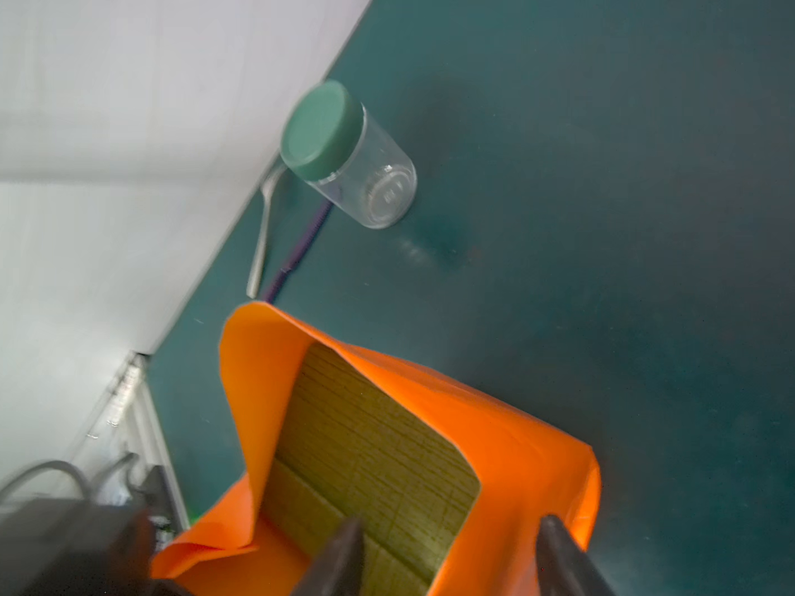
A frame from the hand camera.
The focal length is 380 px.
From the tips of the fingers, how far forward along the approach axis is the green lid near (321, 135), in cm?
29 centimeters
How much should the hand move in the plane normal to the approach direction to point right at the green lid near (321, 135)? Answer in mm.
102 millimeters to the left, 82 millimeters up
